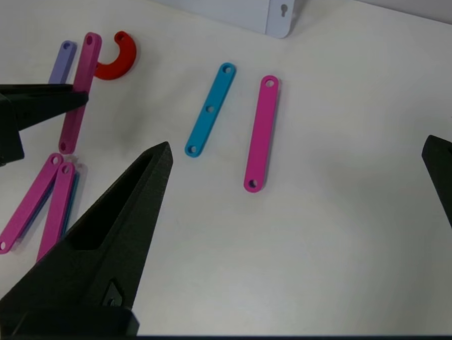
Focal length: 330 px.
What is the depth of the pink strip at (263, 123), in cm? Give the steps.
True size ≈ 13.4 cm
Opposite edges: (252, 192), (271, 76)
Size in the image = √((271 − 252)² + (192 − 76)²) = 118 px
Depth = focal length × true size ÷ size in the image = 330 × 13.4 ÷ 118 = 37.5 cm
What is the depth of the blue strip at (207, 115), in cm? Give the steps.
True size ≈ 12.1 cm
Opposite edges: (190, 156), (230, 63)
Size in the image = √((230 − 190)² + (156 − 63)²) = 101 px
Depth = focal length × true size ÷ size in the image = 330 × 12.1 ÷ 101 = 39.5 cm
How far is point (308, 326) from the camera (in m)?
0.317
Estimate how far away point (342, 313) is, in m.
0.316
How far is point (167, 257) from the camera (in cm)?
35.3
